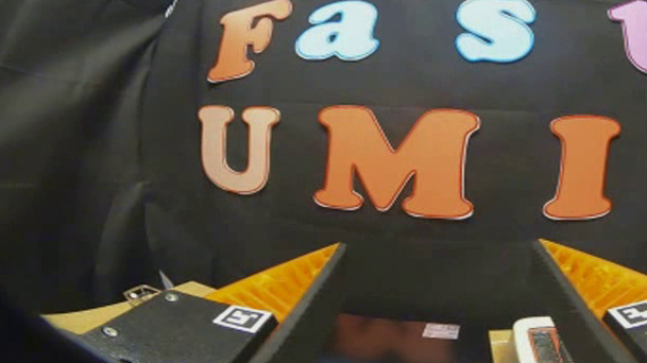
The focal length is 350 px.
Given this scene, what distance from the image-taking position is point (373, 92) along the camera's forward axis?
819mm

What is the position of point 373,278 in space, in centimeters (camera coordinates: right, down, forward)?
(10.8, 27.8, 83.4)

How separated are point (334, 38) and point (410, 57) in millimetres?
231

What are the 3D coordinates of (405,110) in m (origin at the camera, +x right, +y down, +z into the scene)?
(0.189, -0.190, 0.784)

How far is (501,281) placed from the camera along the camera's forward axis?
2.330 feet

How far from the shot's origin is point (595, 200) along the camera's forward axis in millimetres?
613

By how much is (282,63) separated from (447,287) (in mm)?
805

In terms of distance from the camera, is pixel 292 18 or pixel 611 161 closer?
pixel 611 161

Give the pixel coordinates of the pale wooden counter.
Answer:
(103, 313)

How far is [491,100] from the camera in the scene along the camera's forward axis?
0.70 m

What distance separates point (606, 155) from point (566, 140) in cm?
11.1

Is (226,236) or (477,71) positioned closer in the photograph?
(477,71)

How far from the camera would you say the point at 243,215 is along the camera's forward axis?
100.9 centimetres

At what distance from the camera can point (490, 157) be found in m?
0.71

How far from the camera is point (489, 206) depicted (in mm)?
713

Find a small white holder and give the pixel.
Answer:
(537,360)

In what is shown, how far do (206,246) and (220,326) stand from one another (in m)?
1.10

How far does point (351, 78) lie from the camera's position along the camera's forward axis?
845 millimetres
